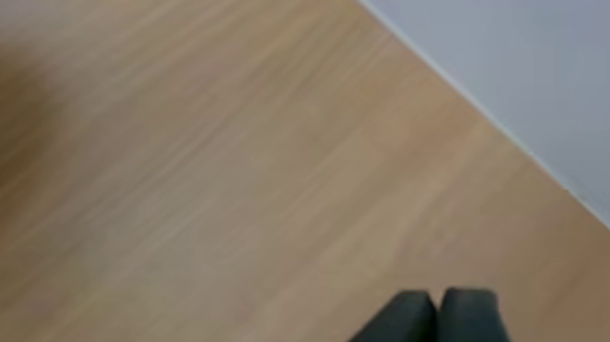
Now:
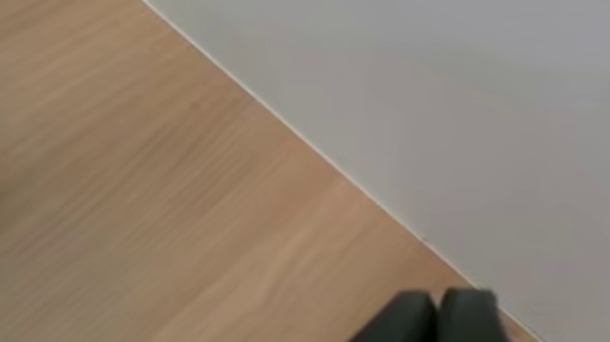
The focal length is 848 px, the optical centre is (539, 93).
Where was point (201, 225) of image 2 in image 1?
[317, 174]
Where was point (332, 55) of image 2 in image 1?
out of view
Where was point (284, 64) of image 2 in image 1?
out of view
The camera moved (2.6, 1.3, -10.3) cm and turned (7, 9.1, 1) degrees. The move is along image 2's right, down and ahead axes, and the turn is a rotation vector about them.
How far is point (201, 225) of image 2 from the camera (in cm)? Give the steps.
In image 1: (317, 174)
Lens distortion: small
With the camera's turn undone = (317, 174) rotated by (-7, -9.1, -1) degrees = (162, 294)
Shift in y = 294 - 225 = 69 px
Pixels from centre = 294 - 93 = 201 px
Depth = (focal length × move down - pixels from centre × move ahead) / shift = (848 × 1.3 - 201 × (-10.3)) / 69 = (1102.4 - (-2070.3)) / 69 = 3172.7 / 69 = 46.0 cm
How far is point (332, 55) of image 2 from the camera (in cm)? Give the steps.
In image 1: out of view, so can't triangulate
Estimated depth ≈ 43.9 cm
